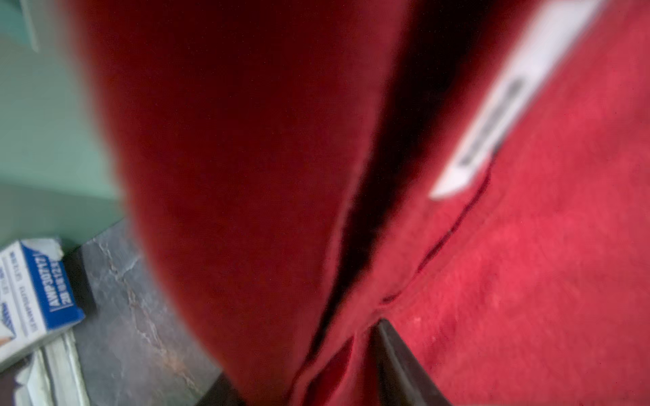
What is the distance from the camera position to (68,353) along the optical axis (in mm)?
140

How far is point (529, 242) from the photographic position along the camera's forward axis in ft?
0.318

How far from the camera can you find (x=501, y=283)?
10.0 cm

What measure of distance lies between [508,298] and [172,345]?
0.178 meters

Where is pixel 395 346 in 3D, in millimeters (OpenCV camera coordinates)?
(24, 45, 76)

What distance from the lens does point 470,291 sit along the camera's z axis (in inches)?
4.06

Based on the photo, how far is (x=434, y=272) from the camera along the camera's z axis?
0.344 ft

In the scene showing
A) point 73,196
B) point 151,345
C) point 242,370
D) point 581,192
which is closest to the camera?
point 242,370

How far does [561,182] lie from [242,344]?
138 millimetres

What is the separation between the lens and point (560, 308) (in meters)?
0.095

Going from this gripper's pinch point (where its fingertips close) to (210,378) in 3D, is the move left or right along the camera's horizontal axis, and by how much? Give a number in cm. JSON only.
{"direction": "left", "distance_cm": 6.3}

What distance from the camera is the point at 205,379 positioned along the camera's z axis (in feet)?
0.421

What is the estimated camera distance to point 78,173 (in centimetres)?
11.1

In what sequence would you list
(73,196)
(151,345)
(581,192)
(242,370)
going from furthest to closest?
(151,345) → (73,196) → (581,192) → (242,370)

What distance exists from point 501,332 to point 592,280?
0.132ft

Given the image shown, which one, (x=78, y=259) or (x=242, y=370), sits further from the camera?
(x=78, y=259)

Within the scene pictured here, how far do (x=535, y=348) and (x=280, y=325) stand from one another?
10.9 cm

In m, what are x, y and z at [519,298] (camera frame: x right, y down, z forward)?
(0.086, 0.040, 0.099)

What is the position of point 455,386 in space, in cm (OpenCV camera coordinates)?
(6.0, 7.9, 10.3)

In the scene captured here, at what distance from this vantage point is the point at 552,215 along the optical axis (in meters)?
0.094

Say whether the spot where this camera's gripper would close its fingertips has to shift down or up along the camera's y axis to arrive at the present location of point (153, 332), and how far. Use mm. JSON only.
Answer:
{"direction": "down", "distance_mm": 23}

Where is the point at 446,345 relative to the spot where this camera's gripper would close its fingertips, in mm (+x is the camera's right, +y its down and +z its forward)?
(56, 11, 9)

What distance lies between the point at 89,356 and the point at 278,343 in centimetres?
14.8

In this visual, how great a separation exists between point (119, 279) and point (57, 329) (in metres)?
0.034

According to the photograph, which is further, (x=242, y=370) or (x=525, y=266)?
(x=525, y=266)

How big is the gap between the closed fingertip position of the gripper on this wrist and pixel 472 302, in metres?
0.069
